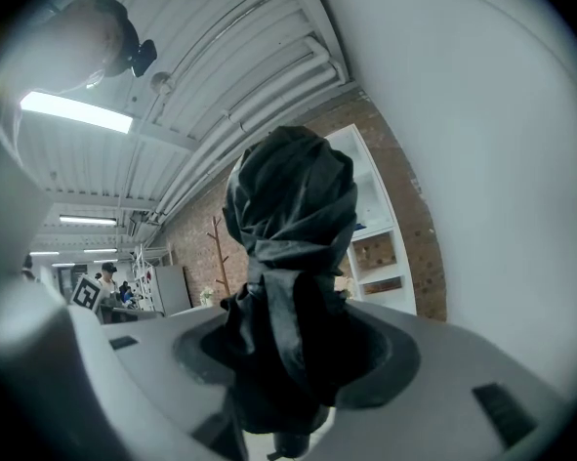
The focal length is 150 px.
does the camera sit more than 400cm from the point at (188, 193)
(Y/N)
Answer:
N.
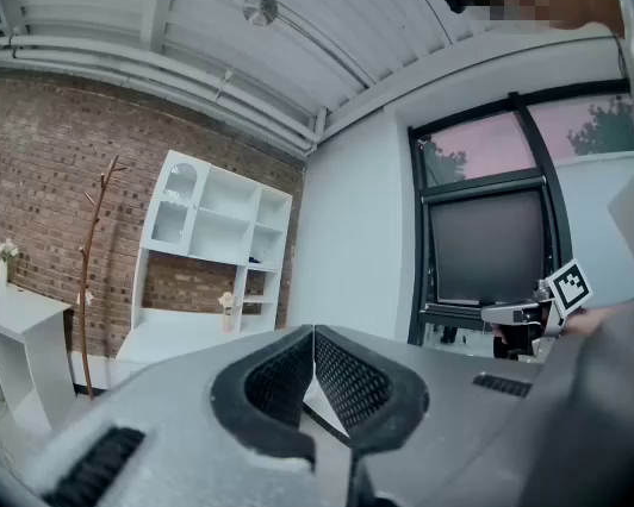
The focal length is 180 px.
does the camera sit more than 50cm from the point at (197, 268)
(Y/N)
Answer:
Y.
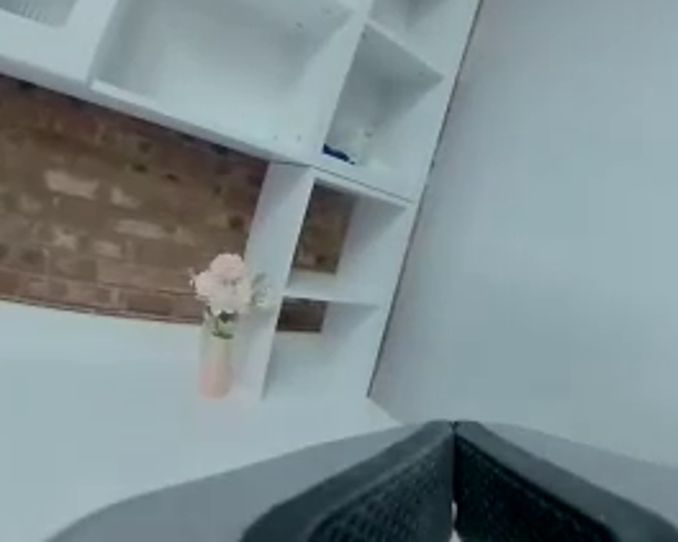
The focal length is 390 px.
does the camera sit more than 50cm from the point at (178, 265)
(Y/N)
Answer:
Y.
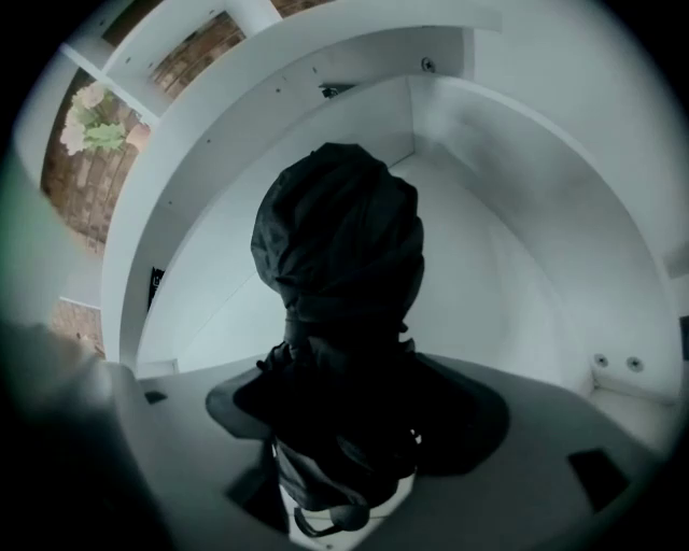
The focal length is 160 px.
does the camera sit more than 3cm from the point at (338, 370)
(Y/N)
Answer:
Y.
